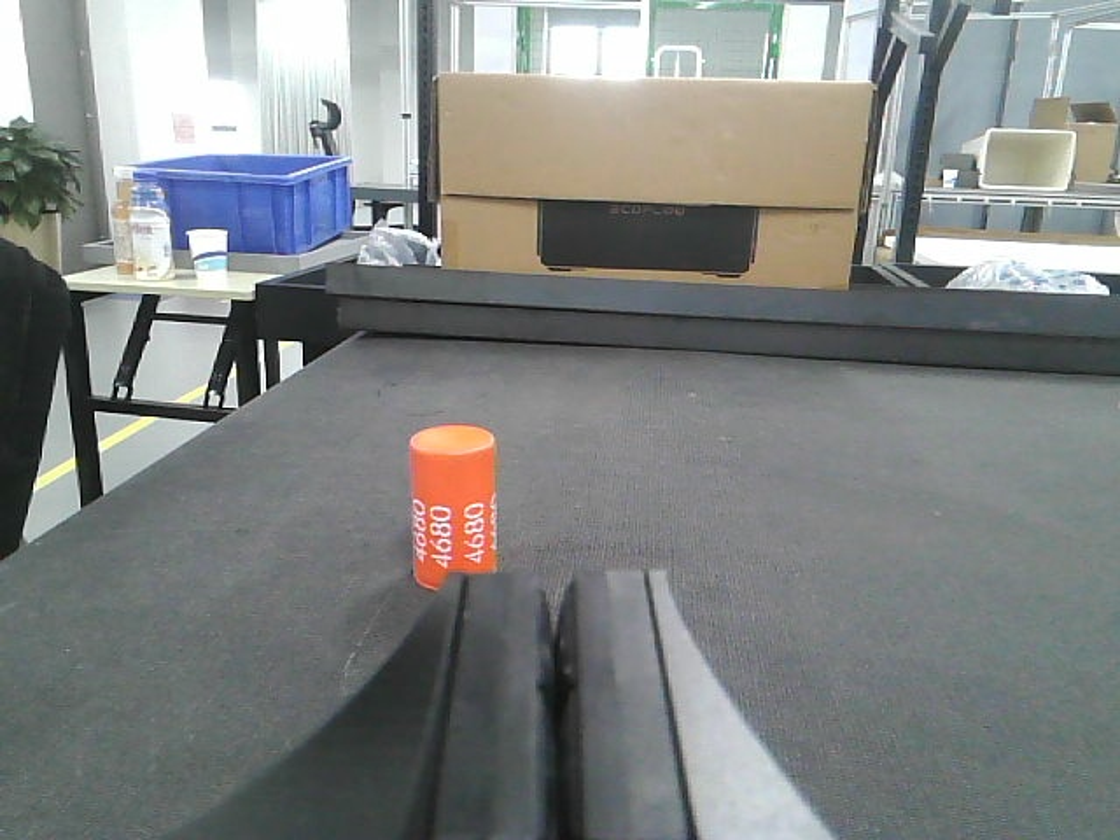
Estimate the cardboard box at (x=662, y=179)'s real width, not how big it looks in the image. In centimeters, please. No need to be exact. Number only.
22
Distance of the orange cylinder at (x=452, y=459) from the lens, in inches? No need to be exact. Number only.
17
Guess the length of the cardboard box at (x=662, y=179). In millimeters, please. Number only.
461
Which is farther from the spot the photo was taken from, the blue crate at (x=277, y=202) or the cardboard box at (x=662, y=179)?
blue crate
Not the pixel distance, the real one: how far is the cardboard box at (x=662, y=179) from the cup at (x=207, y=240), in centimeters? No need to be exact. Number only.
98
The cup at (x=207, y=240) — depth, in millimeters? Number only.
1589
